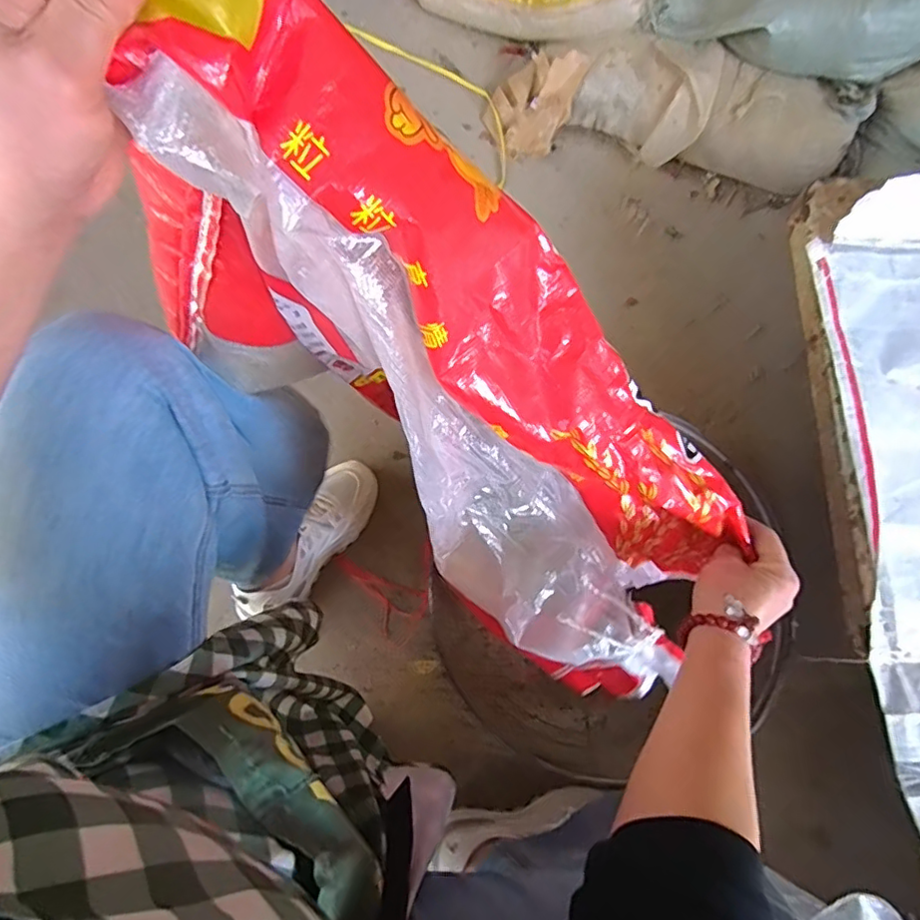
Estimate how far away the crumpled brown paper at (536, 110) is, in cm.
93.3
